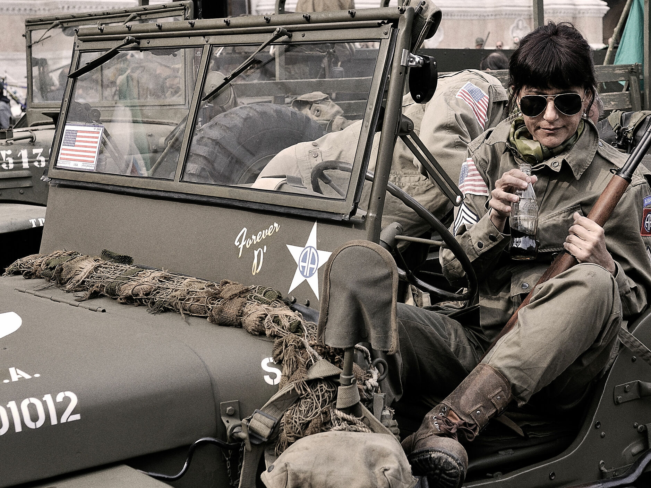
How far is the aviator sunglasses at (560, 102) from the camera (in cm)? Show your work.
Opposite edges: (519, 106), (581, 103)
Actual span ≈ 14.1 cm
Span in pixels = √((581 - 519)² + (106 - 103)²) = 62 px
Focal length ≈ 1250 px
Depth = focal length × actual span / span in pixels = 1250 × 14.1 / 62 = 284.3 cm
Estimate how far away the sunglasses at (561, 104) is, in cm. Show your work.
Opposite edges: (519, 106), (581, 103)
Actual span ≈ 14.0 cm
Span in pixels = √((581 - 519)² + (106 - 103)²) = 62 px
Depth = focal length × actual span / span in pixels = 1250 × 14.0 / 62 = 282.3 cm
